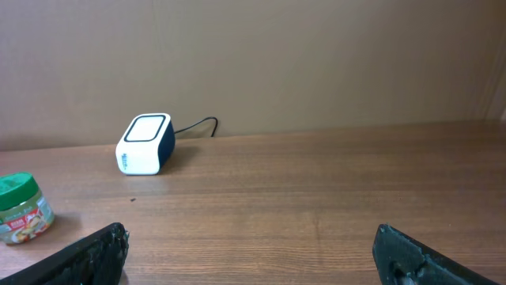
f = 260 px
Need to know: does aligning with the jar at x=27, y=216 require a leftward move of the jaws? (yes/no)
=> yes
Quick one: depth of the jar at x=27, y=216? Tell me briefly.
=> The jar at x=27, y=216 appears at a camera distance of 357 millimeters.
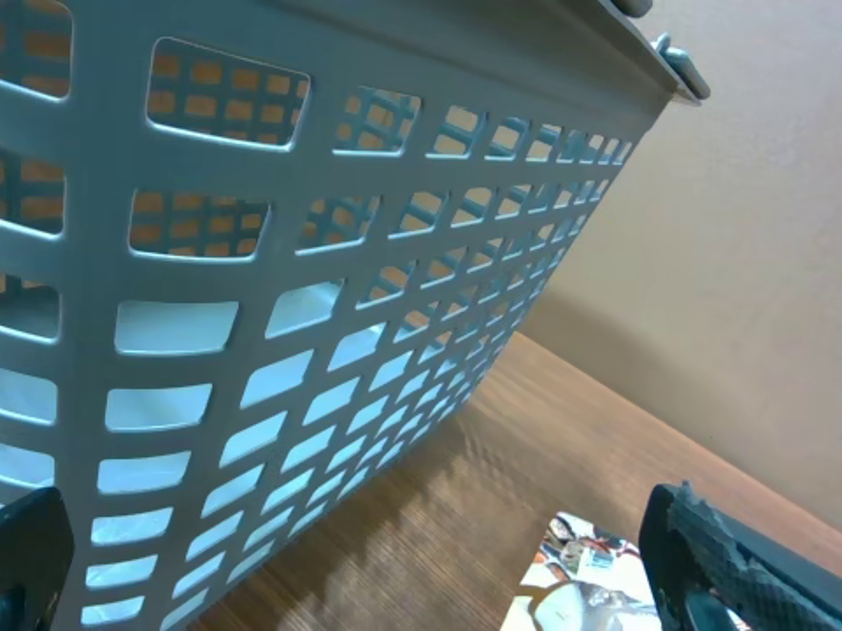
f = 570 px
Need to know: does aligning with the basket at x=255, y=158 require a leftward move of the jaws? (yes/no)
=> yes
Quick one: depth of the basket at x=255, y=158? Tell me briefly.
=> The basket at x=255, y=158 appears at a camera distance of 101 millimeters.
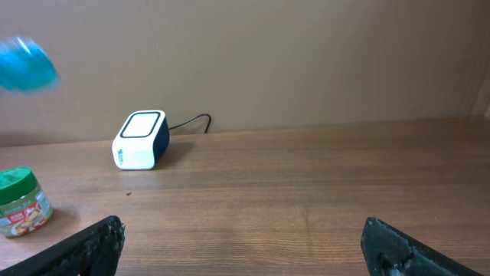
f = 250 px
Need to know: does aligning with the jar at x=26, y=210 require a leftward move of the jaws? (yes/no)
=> yes
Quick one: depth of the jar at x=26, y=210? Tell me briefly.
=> The jar at x=26, y=210 appears at a camera distance of 357 millimeters.
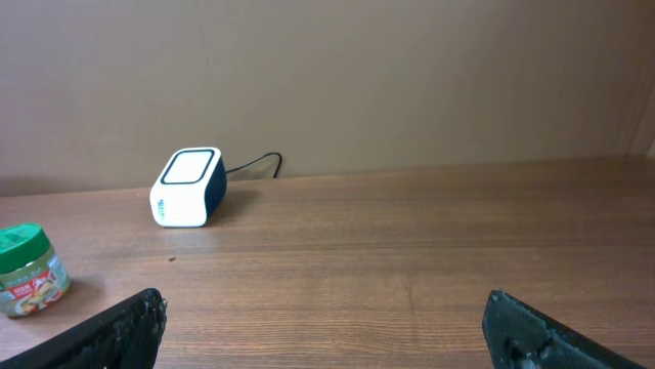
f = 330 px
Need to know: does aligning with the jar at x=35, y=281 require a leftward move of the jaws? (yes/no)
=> yes
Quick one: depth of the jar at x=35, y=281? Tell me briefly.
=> The jar at x=35, y=281 appears at a camera distance of 357 millimeters.
